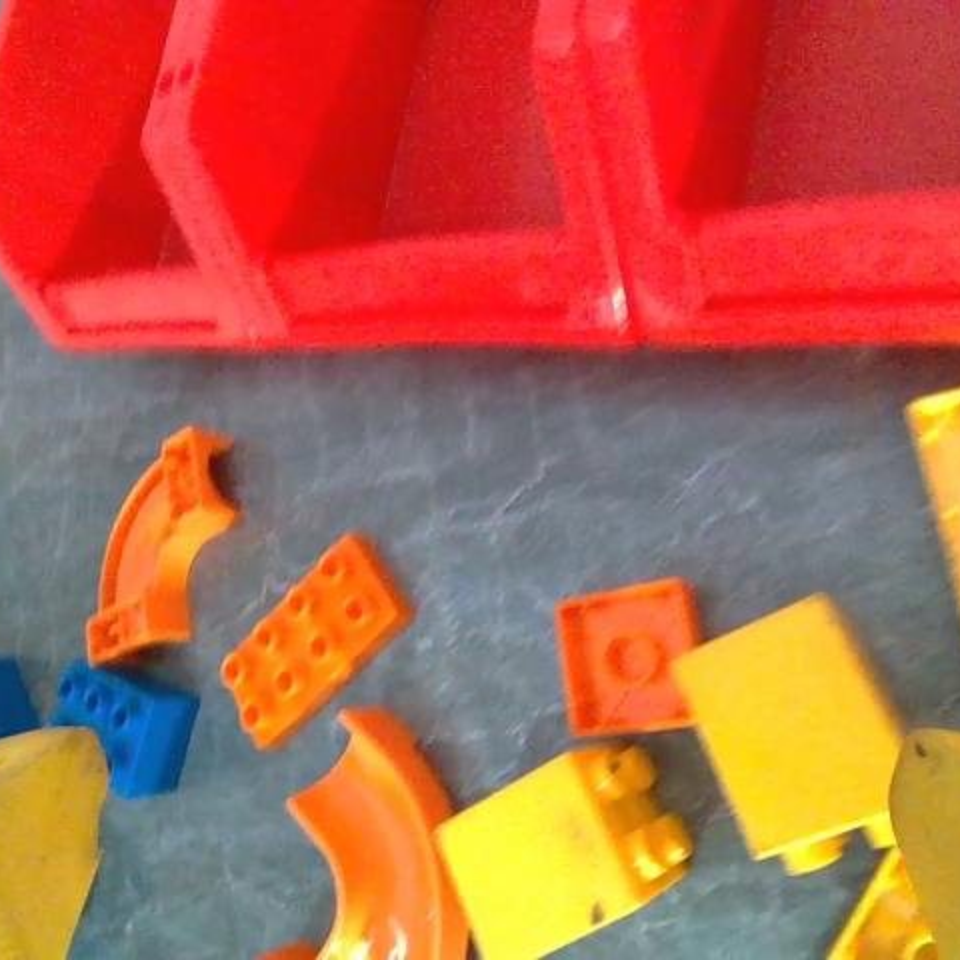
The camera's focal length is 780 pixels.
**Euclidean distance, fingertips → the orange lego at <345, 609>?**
Approximately 5.4 in

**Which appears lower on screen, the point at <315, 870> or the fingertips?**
The point at <315, 870>

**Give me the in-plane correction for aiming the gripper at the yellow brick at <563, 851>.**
0.5 in to the right, then 2.6 in down

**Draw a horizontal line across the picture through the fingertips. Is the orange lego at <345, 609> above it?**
Yes

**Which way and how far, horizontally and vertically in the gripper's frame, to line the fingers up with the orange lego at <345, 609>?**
1.7 in to the left, then 2.4 in down

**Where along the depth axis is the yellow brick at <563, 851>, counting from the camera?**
Approximately 6.2 in

